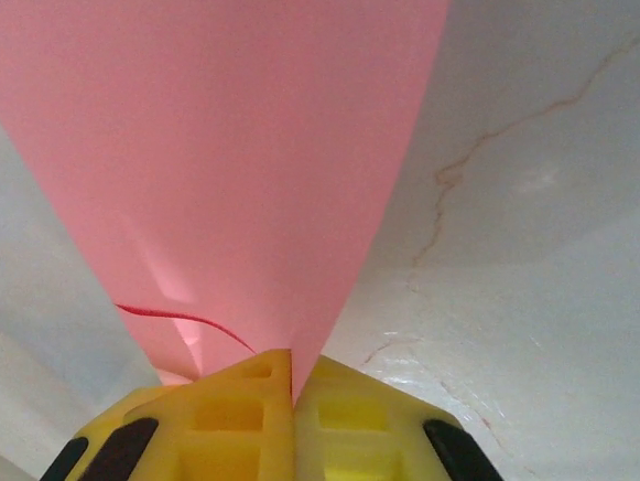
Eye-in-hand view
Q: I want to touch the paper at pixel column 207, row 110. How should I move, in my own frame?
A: Left: 1.6 centimetres, up: 5.3 centimetres and forward: 1.3 centimetres
